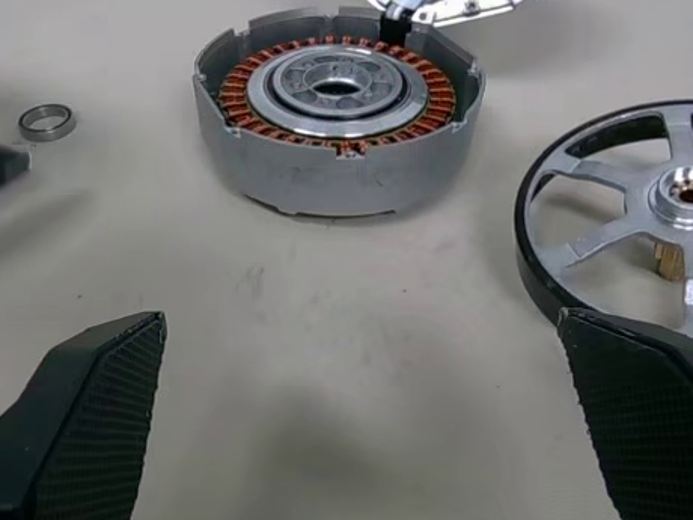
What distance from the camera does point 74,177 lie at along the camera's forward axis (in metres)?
0.20

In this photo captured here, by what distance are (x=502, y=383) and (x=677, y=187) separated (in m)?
0.07

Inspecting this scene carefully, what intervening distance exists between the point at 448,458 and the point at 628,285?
7.6cm

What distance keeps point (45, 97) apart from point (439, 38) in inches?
6.04

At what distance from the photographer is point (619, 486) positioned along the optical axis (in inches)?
3.44

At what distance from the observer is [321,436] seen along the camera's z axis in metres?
0.14

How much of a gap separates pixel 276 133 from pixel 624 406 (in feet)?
0.44

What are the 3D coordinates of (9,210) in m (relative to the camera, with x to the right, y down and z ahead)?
(-0.110, -0.016, 0.185)

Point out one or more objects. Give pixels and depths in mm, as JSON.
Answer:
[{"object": "motor housing", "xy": [336, 127], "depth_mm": 190}, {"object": "spoked rotor", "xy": [678, 222], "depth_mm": 163}]

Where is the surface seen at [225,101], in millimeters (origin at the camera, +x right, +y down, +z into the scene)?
(-41, -54, 201)

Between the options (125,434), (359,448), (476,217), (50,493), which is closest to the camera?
(50,493)

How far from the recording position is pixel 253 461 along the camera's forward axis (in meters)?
0.13

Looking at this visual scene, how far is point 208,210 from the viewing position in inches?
7.39

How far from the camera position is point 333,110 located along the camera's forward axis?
0.639 feet

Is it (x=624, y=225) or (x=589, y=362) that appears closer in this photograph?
(x=589, y=362)

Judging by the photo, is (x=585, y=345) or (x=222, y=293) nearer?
(x=585, y=345)

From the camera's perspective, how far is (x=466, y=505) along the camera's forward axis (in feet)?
0.42

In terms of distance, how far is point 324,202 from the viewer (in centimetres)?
18.2
